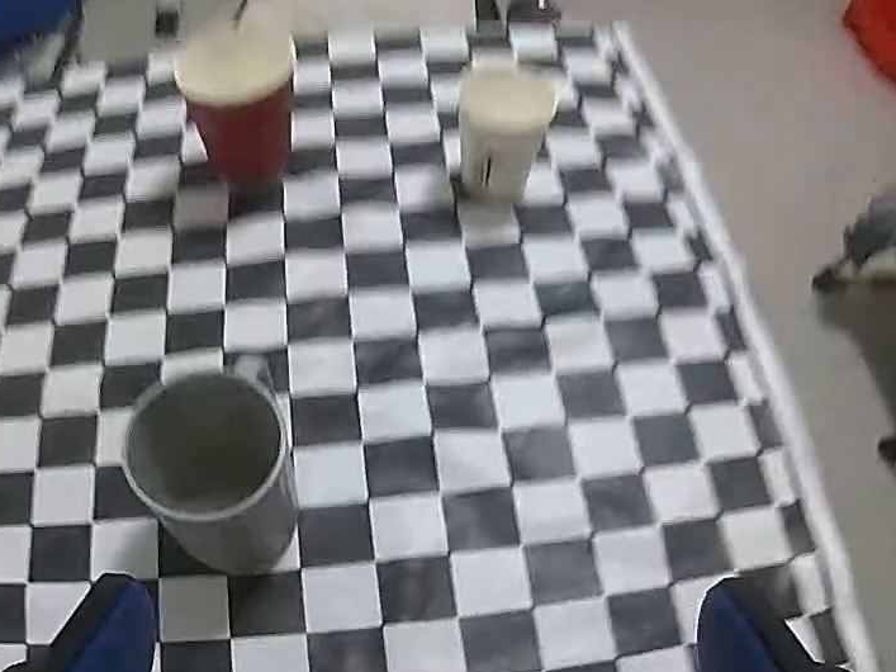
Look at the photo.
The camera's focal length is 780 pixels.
If you traced a finger across the picture starting from its right side, would it hit the gray mug after the white paper cup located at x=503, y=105?
=> Yes.
In a horizontally flipped copy of this photo, is the white paper cup to the left or right of the gray mug?
=> Left.
If objects in the photo were listed from top to bottom, which of the gray mug or the white paper cup would come later?
=> The gray mug.
